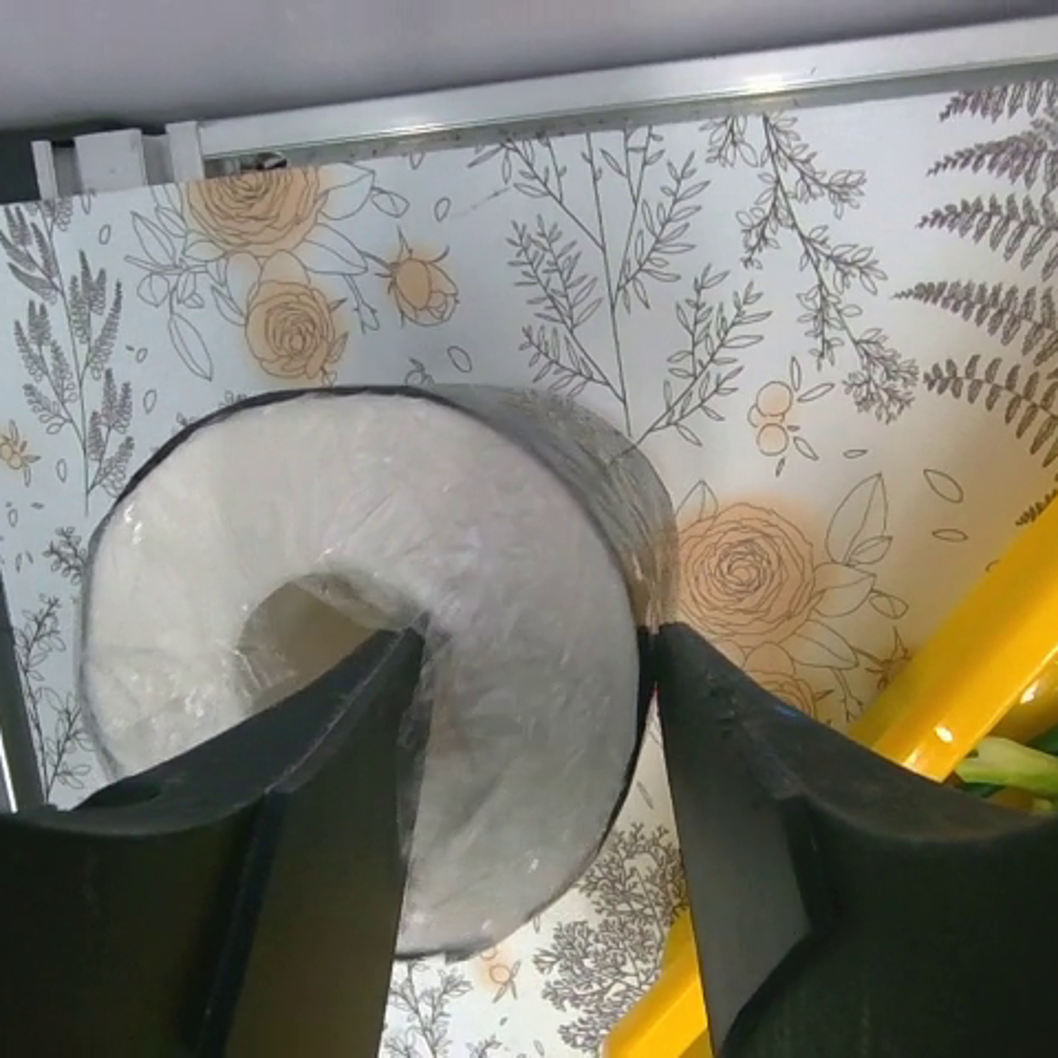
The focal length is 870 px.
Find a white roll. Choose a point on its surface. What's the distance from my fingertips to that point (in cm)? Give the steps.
Where the fingertips would meet: pixel (541, 641), depth ≈ 14.9 cm
White roll: pixel (386, 505), depth ≈ 13.3 cm
Ahead = object depth - fingertip depth = 13.3 - 14.9 = -1.6 cm
Right of the fingertips ≈ -2.3 cm
Down from the fingertips ≈ -2.3 cm
Distance = √(ahead² + right² + down²) = √((-1.6)² + (-2.3)² + (-2.3)²) = 3.6 cm
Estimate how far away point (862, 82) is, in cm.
21.8
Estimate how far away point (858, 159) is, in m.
0.214
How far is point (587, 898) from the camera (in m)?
0.260
